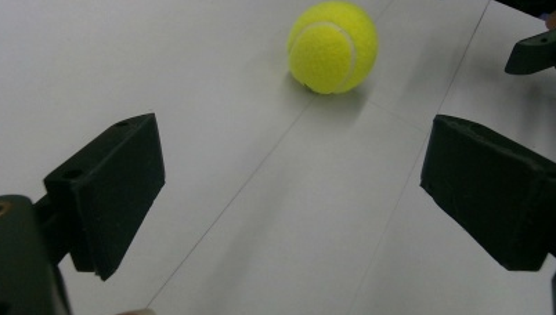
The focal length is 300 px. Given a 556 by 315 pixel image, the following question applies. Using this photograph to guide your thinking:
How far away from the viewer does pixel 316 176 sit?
0.684ft

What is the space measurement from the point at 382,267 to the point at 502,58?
0.274 metres

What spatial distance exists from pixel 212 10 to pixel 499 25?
325mm

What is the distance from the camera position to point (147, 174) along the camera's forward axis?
0.087m

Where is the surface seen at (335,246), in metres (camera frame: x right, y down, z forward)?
(0.035, 0.055, 0.185)

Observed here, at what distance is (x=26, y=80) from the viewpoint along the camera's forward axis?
21.0 centimetres

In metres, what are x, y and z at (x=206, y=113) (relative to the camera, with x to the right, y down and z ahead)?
(-0.053, -0.032, 0.221)

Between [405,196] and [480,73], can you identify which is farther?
[480,73]

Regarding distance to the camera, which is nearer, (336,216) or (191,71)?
(336,216)

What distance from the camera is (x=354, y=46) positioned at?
19.9 cm

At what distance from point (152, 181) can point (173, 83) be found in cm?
16.1

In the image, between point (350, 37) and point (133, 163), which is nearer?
point (133, 163)

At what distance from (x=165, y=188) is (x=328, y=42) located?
0.464ft

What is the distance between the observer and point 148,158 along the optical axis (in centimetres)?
8.7

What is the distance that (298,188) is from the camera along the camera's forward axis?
0.202 metres

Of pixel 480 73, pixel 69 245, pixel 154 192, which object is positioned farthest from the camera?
pixel 480 73

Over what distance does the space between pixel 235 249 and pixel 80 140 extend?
12.4 centimetres

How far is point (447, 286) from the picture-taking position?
0.602ft

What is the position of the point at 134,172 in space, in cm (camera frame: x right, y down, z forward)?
(-3.9, 0.4, 8.0)

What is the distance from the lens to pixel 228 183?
196mm

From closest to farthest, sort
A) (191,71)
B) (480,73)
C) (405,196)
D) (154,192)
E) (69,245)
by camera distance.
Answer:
(69,245) < (154,192) < (405,196) < (191,71) < (480,73)

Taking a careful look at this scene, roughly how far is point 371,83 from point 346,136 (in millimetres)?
67

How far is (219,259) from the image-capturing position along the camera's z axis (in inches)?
6.72
